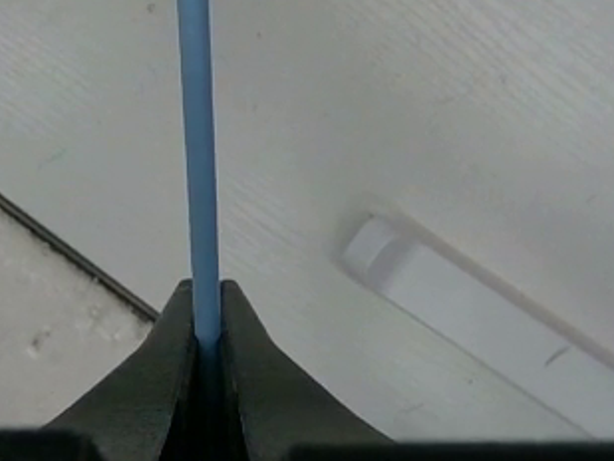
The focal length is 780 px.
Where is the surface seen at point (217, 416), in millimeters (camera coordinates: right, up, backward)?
(-10, -20, -85)

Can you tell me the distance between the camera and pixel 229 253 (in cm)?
36.4

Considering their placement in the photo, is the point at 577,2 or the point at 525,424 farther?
the point at 525,424

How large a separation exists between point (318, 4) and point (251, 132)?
0.210 feet

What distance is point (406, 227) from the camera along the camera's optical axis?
0.361 metres

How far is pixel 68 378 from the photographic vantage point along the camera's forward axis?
373mm

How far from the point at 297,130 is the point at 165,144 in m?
0.061

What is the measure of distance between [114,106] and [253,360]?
10.83 inches

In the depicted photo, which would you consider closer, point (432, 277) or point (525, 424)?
point (432, 277)

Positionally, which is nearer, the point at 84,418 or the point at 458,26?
the point at 84,418

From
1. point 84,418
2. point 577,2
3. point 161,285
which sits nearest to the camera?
point 84,418

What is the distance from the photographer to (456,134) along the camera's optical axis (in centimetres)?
35.2

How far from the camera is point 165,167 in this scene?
35.8 centimetres

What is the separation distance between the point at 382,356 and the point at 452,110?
0.117m

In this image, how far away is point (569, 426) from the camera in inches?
14.60

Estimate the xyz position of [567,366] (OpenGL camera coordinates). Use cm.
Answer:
(11.0, -5.8, -35.3)

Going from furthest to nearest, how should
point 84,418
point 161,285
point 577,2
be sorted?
1. point 161,285
2. point 577,2
3. point 84,418

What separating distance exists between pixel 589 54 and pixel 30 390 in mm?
300

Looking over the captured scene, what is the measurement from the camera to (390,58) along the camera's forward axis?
34.7 cm

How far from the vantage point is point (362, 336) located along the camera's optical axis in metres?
0.370

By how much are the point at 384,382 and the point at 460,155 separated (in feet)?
0.360

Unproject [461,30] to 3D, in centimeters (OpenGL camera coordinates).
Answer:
(6.7, 8.7, -34.4)

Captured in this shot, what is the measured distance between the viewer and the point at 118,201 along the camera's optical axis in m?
0.361
